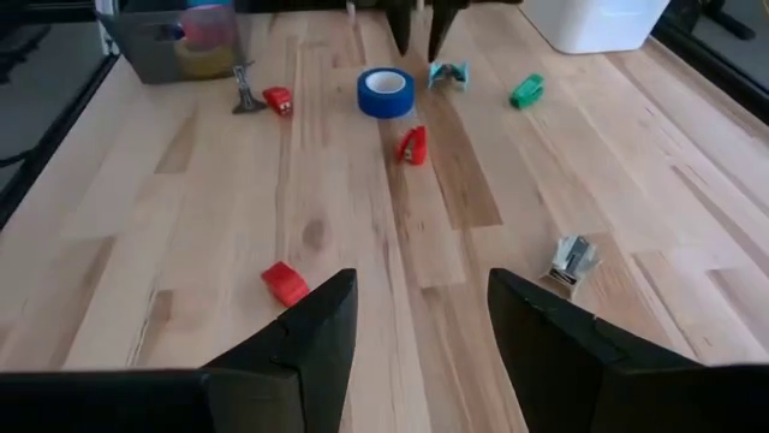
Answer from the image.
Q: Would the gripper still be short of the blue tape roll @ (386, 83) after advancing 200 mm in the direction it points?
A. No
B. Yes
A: B. Yes
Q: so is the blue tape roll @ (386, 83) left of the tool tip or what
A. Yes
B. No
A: A. Yes
